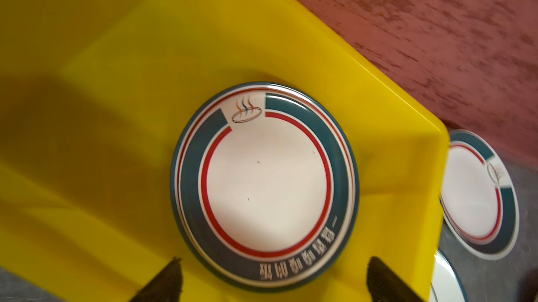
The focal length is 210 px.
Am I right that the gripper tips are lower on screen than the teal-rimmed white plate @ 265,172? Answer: yep
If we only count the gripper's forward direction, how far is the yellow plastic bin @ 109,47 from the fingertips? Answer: 182 mm
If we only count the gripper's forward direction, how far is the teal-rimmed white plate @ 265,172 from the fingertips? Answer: 130 mm
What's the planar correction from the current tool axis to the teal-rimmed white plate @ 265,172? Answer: 8 mm left, 32 mm down
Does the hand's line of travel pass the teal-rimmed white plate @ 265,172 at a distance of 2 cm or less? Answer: nope
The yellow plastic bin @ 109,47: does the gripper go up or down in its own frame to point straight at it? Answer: up
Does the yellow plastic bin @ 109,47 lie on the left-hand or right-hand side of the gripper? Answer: left
